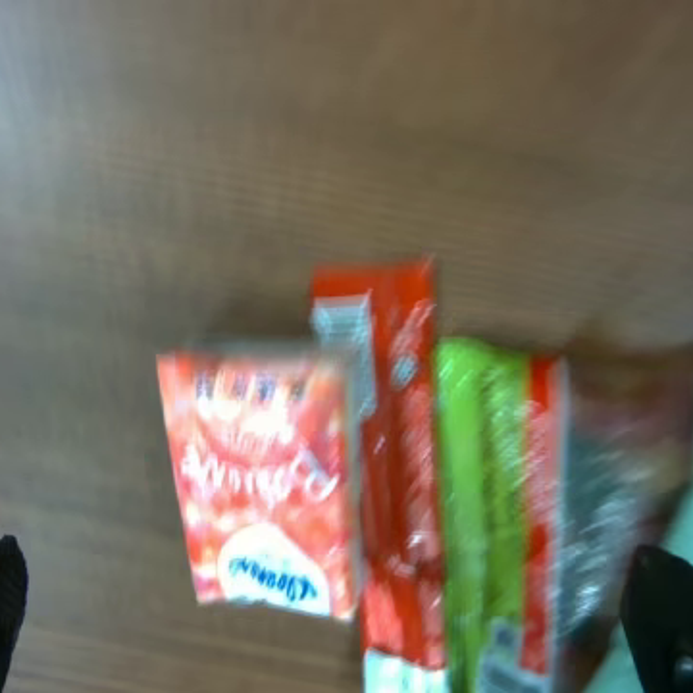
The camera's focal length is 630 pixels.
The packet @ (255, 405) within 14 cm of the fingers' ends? yes
